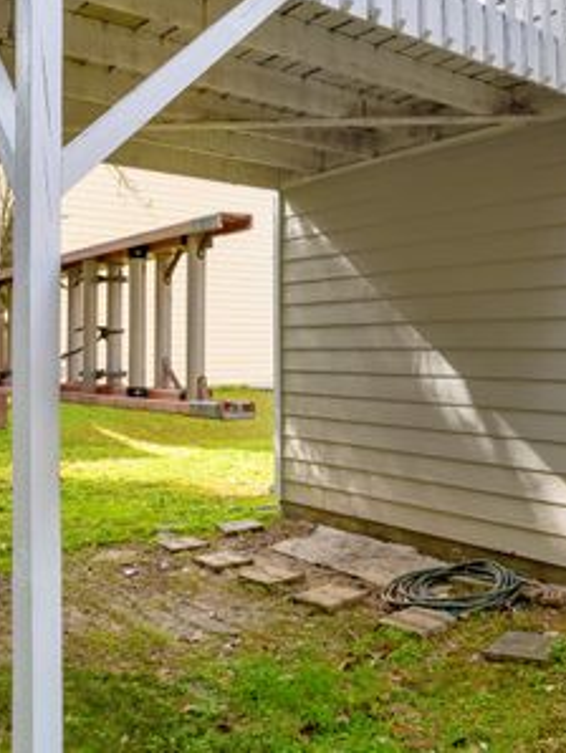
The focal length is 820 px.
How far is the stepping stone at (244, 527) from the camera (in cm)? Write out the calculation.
Opposite edges: (219, 530), (264, 524)
Actual span ≈ 32.1 cm
Apparent span = √((264 − 219)² + (530 − 524)²) = 45 px
Distance from the camera = focal length × actual span / apparent span = 820 × 32.1 / 45 = 584.9 cm
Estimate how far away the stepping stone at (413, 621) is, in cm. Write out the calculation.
Opposite edges: (382, 615), (447, 629)
Actual span ≈ 31.6 cm
Apparent span = √((447 − 382)² + (629 − 615)²) = 66 px
Distance from the camera = focal length × actual span / apparent span = 820 × 31.6 / 66 = 392.6 cm
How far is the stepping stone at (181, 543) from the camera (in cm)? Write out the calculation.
Opposite edges: (155, 539), (207, 546)
Actual span ≈ 34.5 cm
Apparent span = √((207 − 155)² + (546 − 539)²) = 52 px
Distance from the camera = focal length × actual span / apparent span = 820 × 34.5 / 52 = 544.0 cm
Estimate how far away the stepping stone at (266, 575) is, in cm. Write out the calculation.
Opposite edges: (238, 571), (301, 579)
Actual span ≈ 36.0 cm
Apparent span = √((301 − 238)² + (579 − 571)²) = 64 px
Distance from the camera = focal length × actual span / apparent span = 820 × 36.0 / 64 = 461.2 cm
